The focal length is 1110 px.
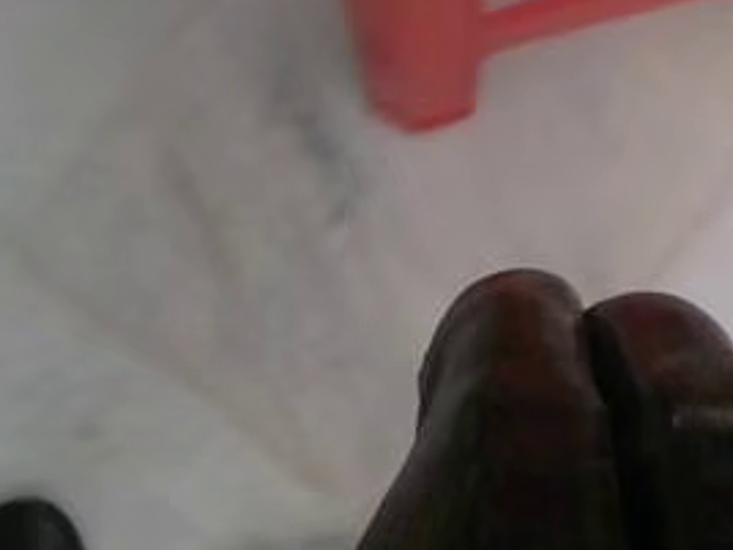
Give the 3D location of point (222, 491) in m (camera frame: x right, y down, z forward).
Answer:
(-0.084, 0.127, 0.668)

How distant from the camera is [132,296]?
680mm

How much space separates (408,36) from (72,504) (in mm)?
366

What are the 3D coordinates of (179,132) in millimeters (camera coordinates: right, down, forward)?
(-111, -86, 678)

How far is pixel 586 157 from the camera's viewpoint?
25.06 inches

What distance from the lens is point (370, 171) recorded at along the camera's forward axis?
0.657 meters

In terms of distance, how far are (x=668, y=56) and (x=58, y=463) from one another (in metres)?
0.437

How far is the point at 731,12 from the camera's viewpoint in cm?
62.5

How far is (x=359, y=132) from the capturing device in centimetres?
65.9

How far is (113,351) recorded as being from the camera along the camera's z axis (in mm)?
682

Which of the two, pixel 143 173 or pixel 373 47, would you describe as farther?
pixel 143 173

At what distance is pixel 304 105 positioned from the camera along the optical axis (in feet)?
2.182

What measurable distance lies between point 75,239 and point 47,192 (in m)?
0.033

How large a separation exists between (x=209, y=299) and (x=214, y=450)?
0.293 feet

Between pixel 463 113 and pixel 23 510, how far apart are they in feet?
1.140

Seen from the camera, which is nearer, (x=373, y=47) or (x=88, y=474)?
(x=373, y=47)

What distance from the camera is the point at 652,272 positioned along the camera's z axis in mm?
629

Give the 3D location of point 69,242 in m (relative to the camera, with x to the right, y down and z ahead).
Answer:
(-0.177, -0.020, 0.688)

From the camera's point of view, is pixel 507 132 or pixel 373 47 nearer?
pixel 373 47

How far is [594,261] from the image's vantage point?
63.5 cm

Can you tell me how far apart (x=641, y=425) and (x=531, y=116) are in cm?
58.8
